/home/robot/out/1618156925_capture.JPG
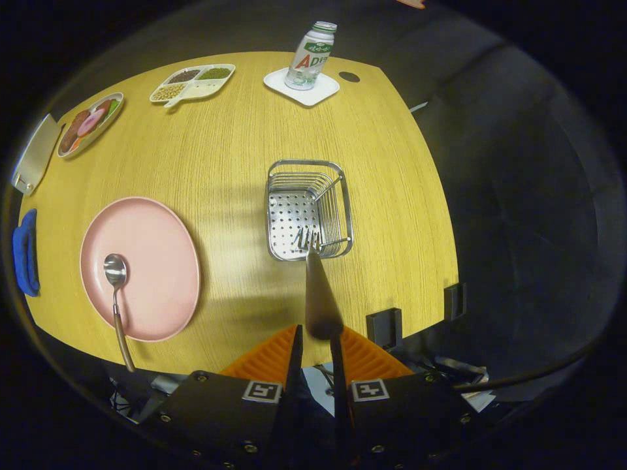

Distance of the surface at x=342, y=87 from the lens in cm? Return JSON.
{"answer_cm": 38.8}
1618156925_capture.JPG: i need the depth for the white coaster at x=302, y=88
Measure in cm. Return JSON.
{"answer_cm": 33.8}
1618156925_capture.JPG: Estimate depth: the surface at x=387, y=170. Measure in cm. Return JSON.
{"answer_cm": 36.6}
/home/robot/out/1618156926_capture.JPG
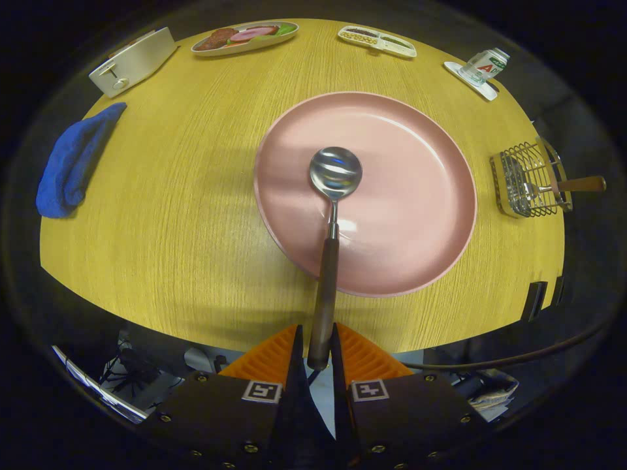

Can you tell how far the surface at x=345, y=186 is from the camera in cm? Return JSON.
{"answer_cm": 16.6}
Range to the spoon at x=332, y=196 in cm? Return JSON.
{"answer_cm": 16.8}
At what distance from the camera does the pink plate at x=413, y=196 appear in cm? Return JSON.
{"answer_cm": 18.6}
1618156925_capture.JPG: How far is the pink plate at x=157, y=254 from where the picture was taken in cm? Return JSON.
{"answer_cm": 22.1}
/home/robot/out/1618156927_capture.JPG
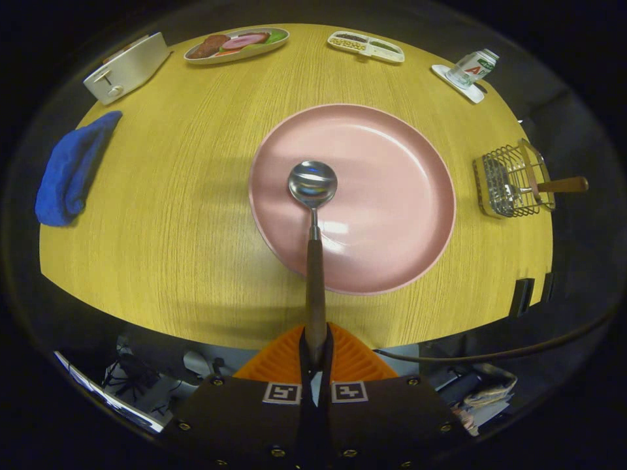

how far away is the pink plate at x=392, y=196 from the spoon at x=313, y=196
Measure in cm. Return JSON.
{"answer_cm": 8.8}
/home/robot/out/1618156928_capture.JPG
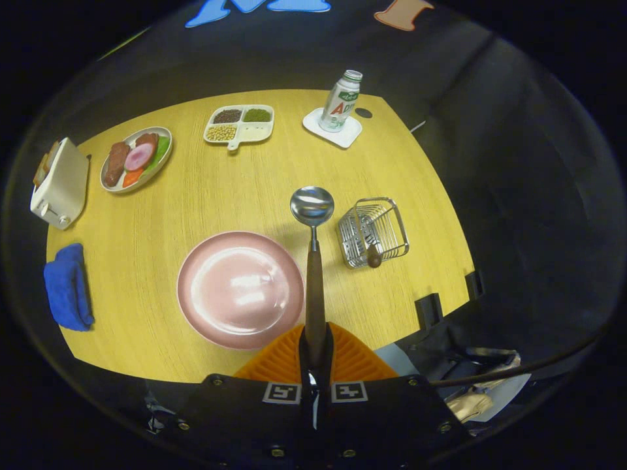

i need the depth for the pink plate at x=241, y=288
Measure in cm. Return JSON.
{"answer_cm": 31.6}
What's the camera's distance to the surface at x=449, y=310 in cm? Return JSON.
{"answer_cm": 39.0}
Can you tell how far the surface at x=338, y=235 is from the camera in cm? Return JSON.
{"answer_cm": 38.8}
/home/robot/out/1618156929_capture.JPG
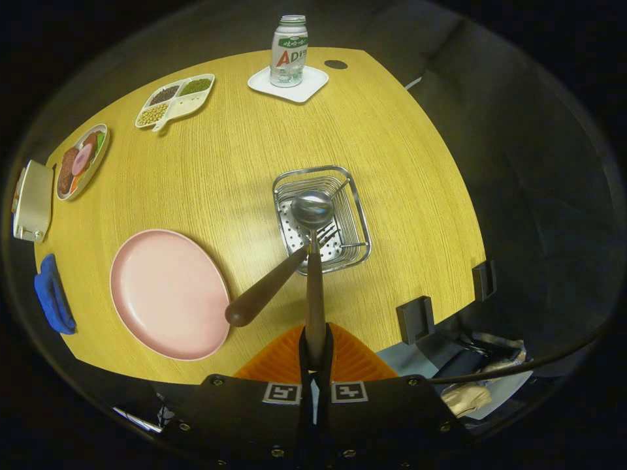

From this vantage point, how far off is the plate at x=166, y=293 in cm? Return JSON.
{"answer_cm": 23.6}
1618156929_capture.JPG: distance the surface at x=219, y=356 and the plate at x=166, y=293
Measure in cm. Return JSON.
{"answer_cm": 13.0}
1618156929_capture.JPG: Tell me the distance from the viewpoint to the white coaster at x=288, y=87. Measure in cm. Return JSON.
{"answer_cm": 31.9}
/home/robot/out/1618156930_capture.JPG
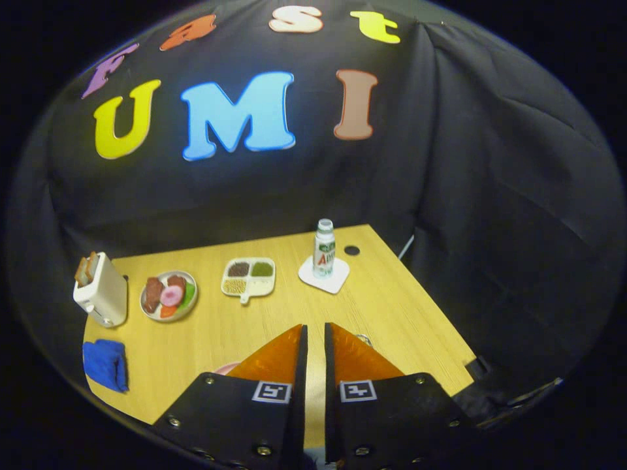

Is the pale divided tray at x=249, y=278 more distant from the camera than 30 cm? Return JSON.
{"answer": true}
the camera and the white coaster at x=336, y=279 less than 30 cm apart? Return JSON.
{"answer": false}
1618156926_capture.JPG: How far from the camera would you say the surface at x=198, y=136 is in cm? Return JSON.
{"answer_cm": 17.6}
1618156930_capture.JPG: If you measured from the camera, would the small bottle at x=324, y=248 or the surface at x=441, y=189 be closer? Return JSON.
{"answer": "small bottle at x=324, y=248"}
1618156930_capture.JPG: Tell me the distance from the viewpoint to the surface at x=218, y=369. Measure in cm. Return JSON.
{"answer_cm": 32.1}
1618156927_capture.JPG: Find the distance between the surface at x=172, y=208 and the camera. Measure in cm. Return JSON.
{"answer_cm": 18.3}
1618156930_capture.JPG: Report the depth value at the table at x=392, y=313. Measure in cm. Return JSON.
{"answer_cm": 52.9}
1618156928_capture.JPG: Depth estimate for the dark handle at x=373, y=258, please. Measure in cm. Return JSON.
{"answer_cm": 29.4}
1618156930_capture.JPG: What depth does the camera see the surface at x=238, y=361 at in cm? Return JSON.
{"answer_cm": 36.4}
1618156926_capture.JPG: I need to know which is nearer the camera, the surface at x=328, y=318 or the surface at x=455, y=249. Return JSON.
{"answer": "surface at x=328, y=318"}
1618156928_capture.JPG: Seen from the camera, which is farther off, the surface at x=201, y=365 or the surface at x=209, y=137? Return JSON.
{"answer": "surface at x=209, y=137"}
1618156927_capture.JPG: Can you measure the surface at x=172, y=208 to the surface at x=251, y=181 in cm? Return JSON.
{"answer_cm": 9.9}
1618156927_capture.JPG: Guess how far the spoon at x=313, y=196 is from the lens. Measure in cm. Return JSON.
{"answer_cm": 18.4}
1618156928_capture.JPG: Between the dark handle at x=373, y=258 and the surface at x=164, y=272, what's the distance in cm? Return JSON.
{"answer_cm": 34.9}
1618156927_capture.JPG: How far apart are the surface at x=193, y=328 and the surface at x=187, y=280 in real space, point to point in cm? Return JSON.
{"answer_cm": 5.9}
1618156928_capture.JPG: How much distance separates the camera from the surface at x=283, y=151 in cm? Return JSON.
{"answer_cm": 43.4}
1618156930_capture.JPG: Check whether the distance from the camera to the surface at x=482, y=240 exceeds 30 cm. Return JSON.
{"answer": true}
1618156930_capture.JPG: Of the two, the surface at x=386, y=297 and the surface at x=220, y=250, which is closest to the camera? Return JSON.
{"answer": "surface at x=386, y=297"}
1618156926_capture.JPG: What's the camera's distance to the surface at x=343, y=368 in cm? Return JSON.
{"answer_cm": 8.5}
